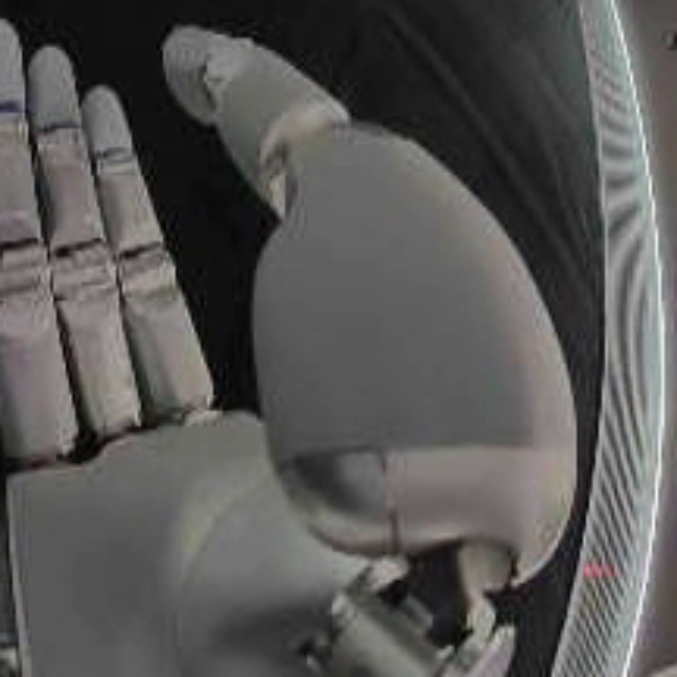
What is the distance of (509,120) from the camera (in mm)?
1208

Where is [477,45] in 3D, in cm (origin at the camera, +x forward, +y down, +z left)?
(113.7, -67.3, -46.7)

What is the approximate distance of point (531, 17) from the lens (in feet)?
4.873

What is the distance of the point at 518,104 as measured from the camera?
1271 millimetres

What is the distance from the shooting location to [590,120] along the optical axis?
5.952 feet

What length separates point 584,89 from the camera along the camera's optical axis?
1823mm

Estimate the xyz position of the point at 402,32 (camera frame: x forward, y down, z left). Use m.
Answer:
(0.902, -0.571, -0.184)

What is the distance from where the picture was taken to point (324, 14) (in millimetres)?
741

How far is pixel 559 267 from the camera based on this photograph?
134.8 centimetres

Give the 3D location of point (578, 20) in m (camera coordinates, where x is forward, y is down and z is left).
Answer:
(1.965, -1.285, -1.476)

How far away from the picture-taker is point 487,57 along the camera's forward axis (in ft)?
3.826

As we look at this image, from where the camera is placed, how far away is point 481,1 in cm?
119.8
